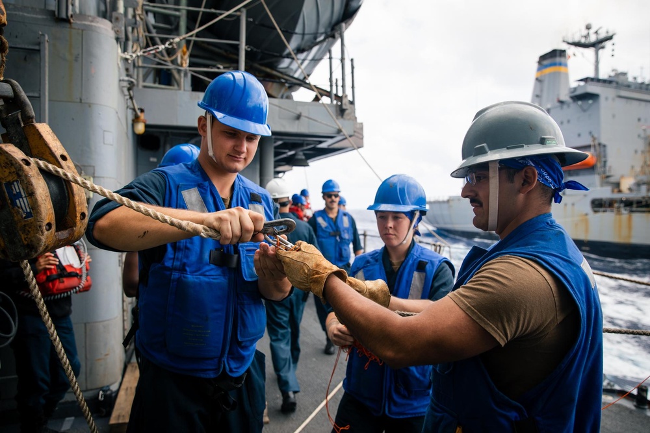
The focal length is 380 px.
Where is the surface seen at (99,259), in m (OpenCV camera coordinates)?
(-2.21, 0.43, 3.78)

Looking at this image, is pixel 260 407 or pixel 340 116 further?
pixel 340 116

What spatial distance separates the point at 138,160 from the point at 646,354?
40.6 feet

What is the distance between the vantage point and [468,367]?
4.75ft

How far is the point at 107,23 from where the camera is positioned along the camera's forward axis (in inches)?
148

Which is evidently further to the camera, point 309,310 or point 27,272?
point 309,310

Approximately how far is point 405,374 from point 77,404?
3.22m

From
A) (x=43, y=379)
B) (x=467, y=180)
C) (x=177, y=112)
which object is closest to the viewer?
(x=467, y=180)

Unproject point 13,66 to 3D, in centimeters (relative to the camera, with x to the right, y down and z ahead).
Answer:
(-276, -133, 341)

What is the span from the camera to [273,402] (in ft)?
13.6

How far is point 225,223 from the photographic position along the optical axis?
1.41 m

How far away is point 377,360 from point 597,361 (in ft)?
3.73

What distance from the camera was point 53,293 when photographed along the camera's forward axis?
312 cm

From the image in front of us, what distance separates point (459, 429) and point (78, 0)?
464 cm

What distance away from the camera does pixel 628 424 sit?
3.73 m

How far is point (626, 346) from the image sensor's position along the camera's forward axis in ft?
31.6

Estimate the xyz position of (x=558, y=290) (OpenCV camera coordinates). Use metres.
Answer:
(0.74, 0.23, 1.22)

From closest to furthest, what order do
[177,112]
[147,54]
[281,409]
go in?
1. [281,409]
2. [147,54]
3. [177,112]

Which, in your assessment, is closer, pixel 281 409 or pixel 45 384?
pixel 45 384

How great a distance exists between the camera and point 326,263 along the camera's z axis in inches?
63.6

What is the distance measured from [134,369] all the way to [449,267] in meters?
3.58

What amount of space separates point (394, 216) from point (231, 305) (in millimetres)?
1445

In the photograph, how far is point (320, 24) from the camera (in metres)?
9.21
